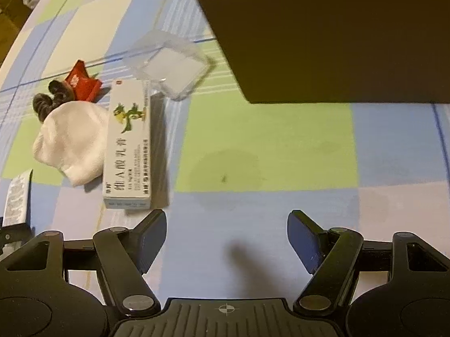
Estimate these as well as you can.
What's the actual width across the white carton near [127, 164] (centimetres)? Tell me briefly. Approximately 3.7 cm.
What distance is the white carton near [127, 164] from the camera at (centimetres)? Tell me briefly. 23.7 cm from the camera.
